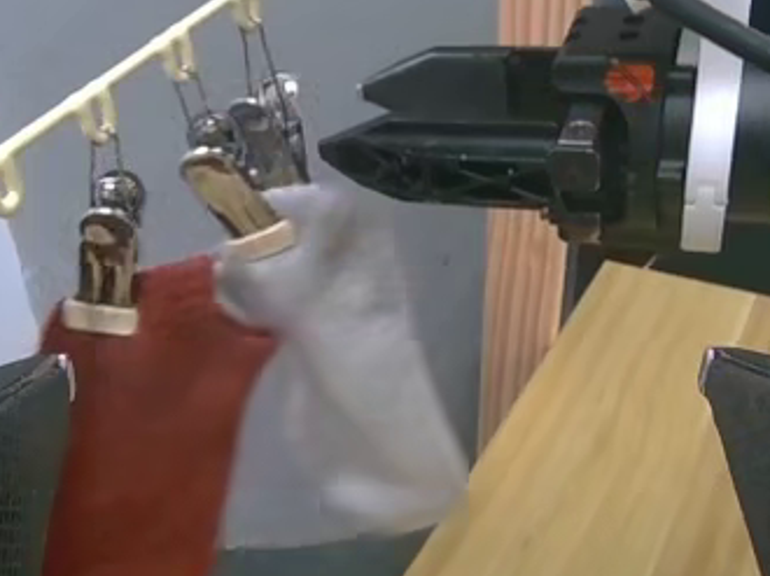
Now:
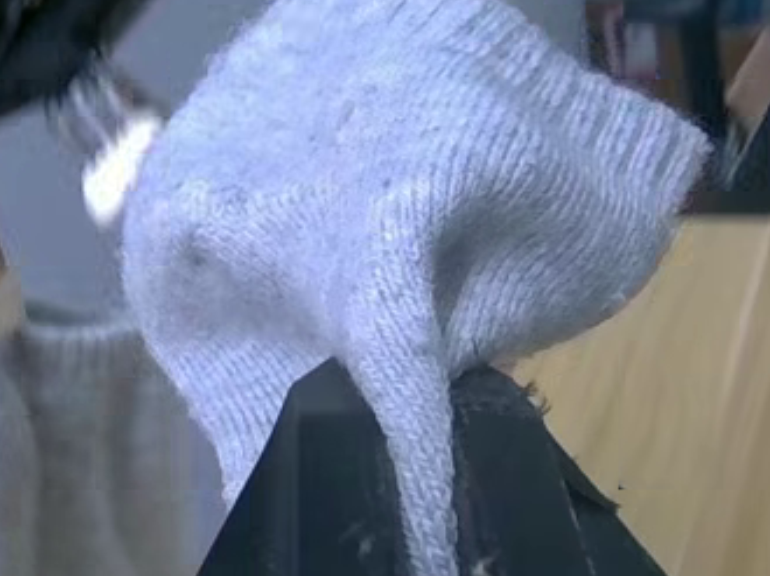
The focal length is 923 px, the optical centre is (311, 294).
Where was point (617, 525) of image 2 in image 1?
on the gripper
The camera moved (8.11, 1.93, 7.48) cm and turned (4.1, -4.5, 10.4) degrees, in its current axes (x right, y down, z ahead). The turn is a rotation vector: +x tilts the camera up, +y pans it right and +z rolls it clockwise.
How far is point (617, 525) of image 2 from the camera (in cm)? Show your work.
Match in image 1: it moves with the camera, so can't triangulate
Depth by eye ~ 6.9 cm
